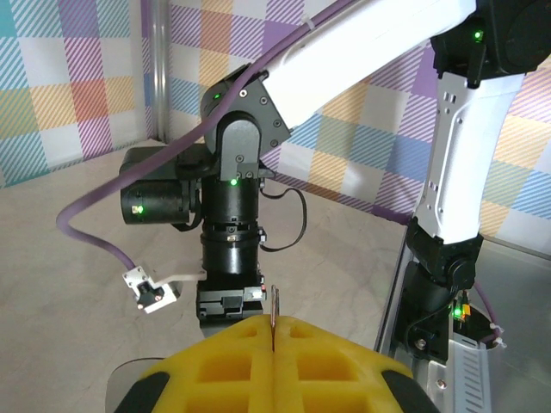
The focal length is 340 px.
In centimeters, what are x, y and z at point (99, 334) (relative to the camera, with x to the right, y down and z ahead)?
(-20.3, 15.0, 39.7)

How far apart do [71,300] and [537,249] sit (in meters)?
0.86

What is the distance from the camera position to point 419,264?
0.47m

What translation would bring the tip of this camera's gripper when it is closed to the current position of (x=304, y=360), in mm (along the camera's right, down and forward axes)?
(6, -3, -21)

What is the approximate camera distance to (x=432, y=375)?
1.348 feet

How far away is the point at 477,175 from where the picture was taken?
1.212ft

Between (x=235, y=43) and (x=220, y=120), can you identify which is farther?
(x=235, y=43)

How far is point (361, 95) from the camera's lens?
738 mm

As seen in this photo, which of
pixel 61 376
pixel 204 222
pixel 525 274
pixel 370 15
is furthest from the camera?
pixel 525 274

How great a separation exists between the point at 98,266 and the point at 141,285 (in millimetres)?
217

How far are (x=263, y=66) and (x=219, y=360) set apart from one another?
0.24 meters

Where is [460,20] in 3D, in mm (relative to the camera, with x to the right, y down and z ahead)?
(152, -150, 268)

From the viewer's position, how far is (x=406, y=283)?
1.643ft

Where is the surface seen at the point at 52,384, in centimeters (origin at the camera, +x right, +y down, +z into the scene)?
(-22.2, 18.0, 34.1)

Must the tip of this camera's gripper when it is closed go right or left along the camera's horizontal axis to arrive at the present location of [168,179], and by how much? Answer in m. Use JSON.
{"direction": "left", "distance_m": 0.089}

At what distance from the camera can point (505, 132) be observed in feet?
2.10

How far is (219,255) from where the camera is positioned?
1.010 feet

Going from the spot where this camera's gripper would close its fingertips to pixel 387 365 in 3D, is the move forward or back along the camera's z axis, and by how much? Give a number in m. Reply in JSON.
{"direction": "back", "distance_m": 0.028}

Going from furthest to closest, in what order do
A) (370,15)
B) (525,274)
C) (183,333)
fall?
(525,274), (183,333), (370,15)

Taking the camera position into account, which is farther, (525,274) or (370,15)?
(525,274)

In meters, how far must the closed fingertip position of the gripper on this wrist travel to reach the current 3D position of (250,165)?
0.20

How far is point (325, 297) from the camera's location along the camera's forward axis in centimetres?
50.4

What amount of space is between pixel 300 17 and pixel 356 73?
0.55m

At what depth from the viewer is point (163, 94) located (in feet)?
3.10

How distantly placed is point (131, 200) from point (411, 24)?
26.8cm

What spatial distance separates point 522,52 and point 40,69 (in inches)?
30.67

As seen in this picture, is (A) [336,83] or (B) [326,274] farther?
(B) [326,274]
